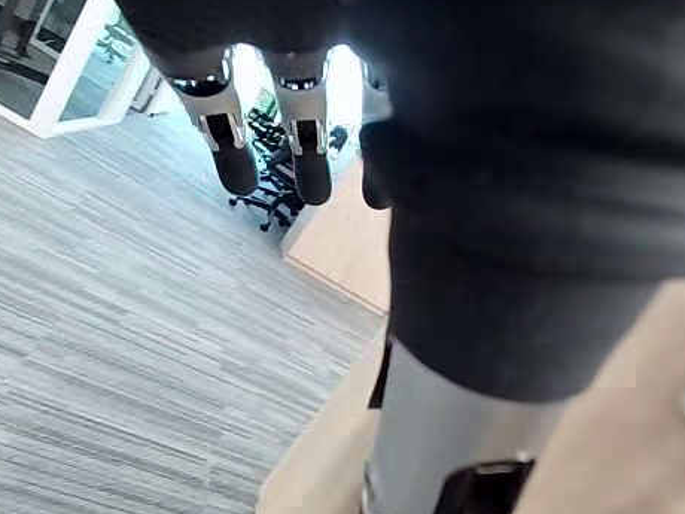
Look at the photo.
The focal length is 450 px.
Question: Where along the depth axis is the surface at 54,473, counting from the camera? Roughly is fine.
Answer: Close to 33 inches.

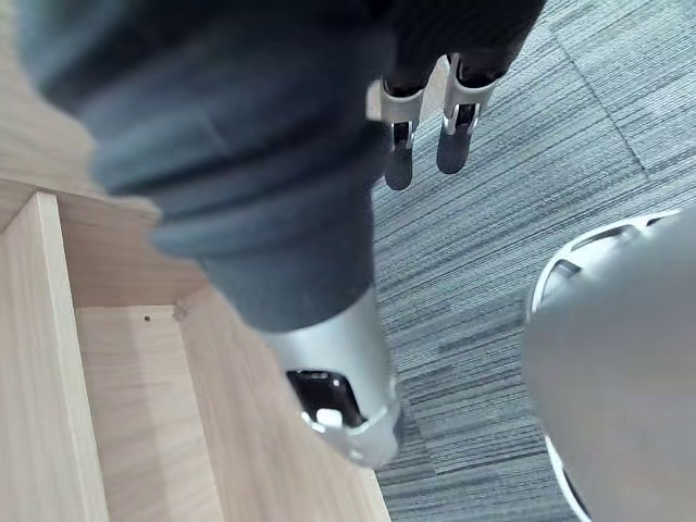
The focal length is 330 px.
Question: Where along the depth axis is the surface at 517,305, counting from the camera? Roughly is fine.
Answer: Close to 21 inches.

